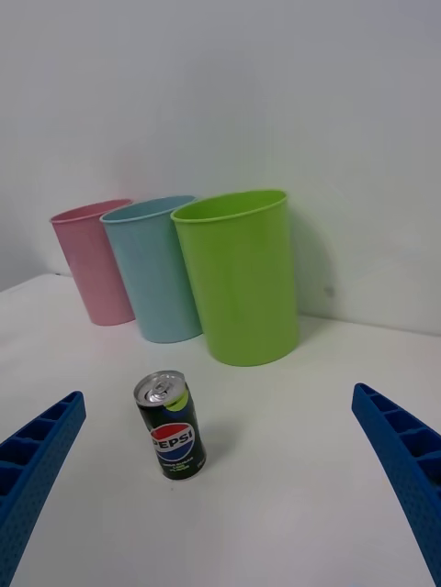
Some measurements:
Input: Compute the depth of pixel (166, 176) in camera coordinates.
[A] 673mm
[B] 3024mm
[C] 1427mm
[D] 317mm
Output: A
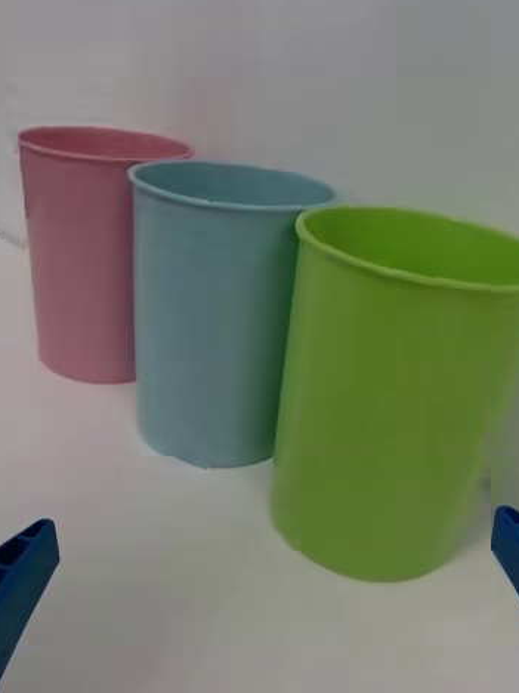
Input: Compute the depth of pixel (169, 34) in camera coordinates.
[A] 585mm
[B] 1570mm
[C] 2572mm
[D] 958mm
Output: A
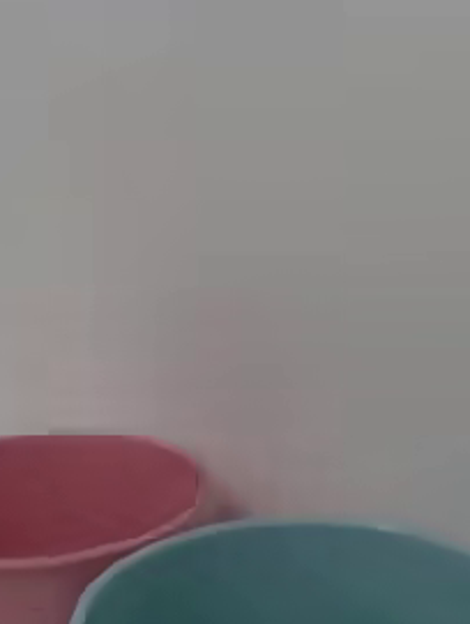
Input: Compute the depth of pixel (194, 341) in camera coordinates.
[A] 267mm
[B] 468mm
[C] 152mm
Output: B
